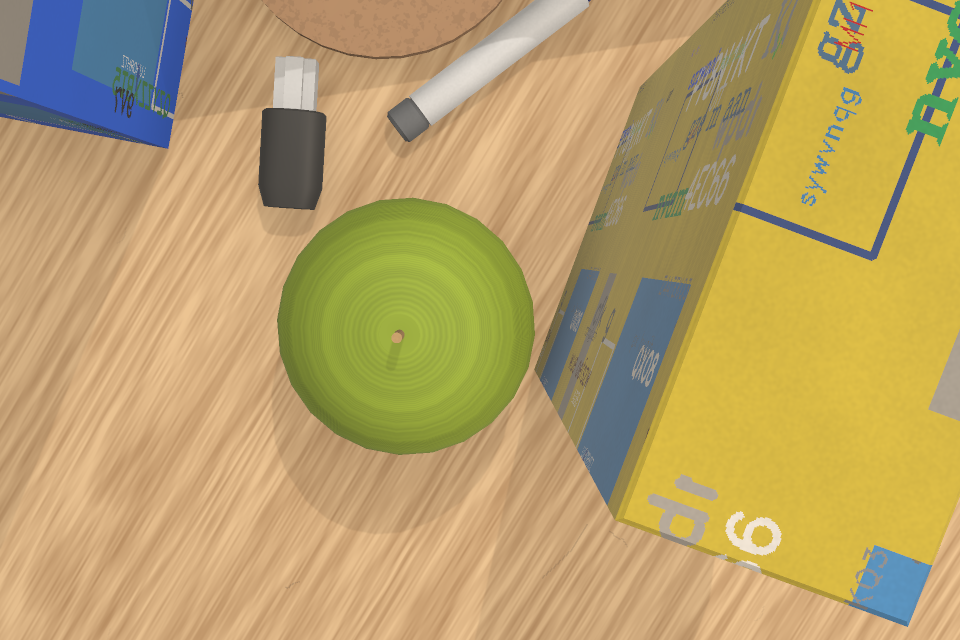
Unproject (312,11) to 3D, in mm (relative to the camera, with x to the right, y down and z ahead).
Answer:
(-49, -90, 325)

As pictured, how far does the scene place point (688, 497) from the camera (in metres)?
0.145

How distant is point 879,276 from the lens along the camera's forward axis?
0.143 meters

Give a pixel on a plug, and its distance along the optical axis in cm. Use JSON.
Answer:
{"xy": [292, 138], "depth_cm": 31.7}

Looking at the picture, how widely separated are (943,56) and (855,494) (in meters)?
0.057

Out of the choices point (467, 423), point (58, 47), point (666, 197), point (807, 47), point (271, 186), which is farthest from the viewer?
point (271, 186)

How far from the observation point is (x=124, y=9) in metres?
0.272

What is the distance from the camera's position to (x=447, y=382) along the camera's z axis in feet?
0.902

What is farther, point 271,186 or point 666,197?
point 271,186

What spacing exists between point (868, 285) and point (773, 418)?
2.1 centimetres

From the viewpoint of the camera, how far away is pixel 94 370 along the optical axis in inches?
13.19

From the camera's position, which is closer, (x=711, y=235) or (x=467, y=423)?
(x=711, y=235)

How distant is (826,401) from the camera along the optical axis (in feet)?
0.474

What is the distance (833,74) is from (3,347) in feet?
0.892

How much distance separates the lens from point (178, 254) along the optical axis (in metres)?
0.333

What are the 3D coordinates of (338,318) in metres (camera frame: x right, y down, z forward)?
(-0.035, 0.000, 0.273)

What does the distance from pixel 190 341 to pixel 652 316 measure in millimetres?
198

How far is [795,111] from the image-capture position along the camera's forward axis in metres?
0.142
